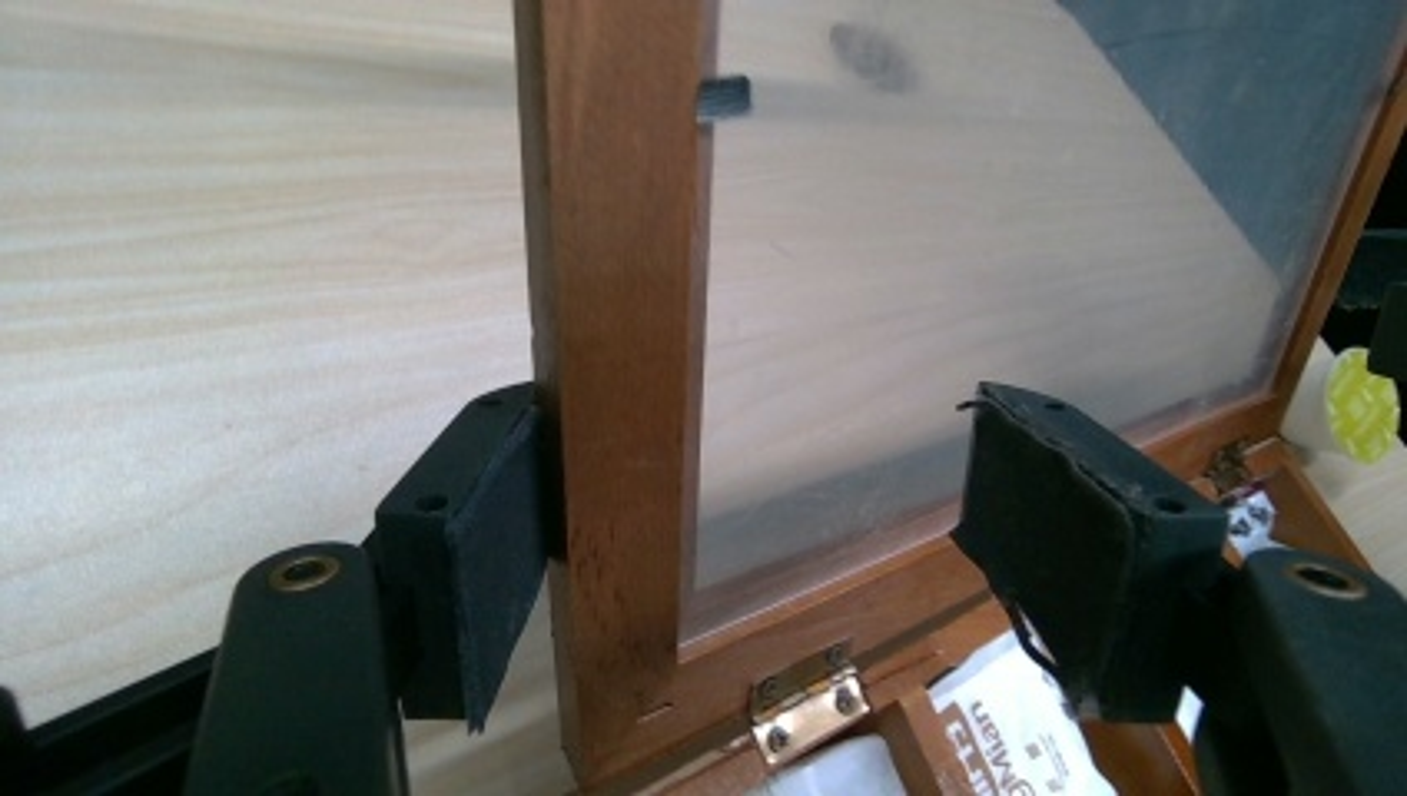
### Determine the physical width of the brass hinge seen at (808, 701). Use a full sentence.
The breadth of the brass hinge seen at (808, 701) is about 0.6 in.

